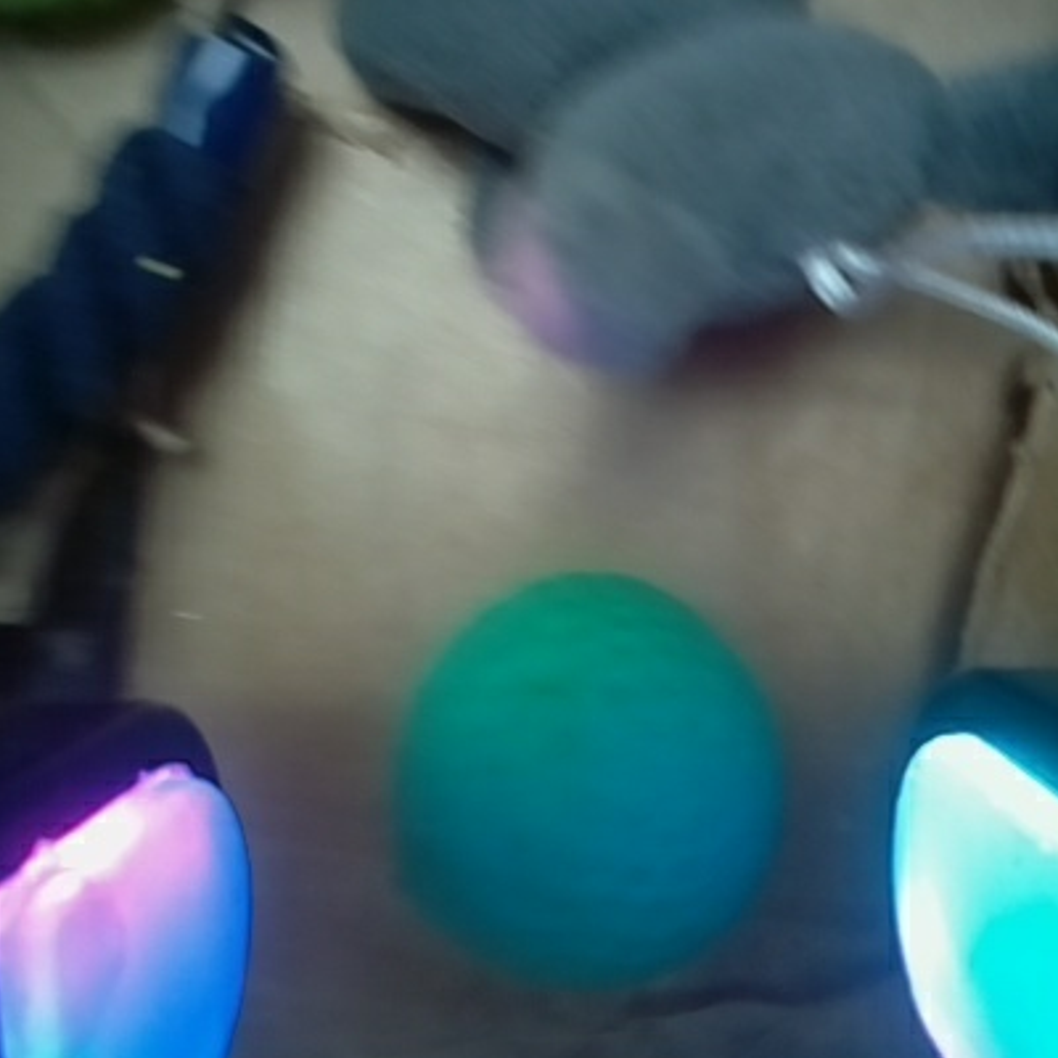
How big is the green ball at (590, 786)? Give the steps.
Physical size: about 3.8 cm
Opposite edges: (500, 967), (681, 605)
Size in pixels = sqrt((681 - 500)^2 + (967 - 605)^2) = 405 px
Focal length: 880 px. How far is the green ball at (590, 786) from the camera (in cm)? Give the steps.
Distance = focal length * physical size / size in pixels = 880 * 3.8 / 405 = 8.3 cm
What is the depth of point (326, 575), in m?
0.11
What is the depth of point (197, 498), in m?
0.11
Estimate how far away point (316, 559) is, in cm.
11.2
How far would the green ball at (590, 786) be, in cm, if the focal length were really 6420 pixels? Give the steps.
Distance = focal length * physical size / size in pixels = 6420 * 3.8 / 405 = 60.2 cm
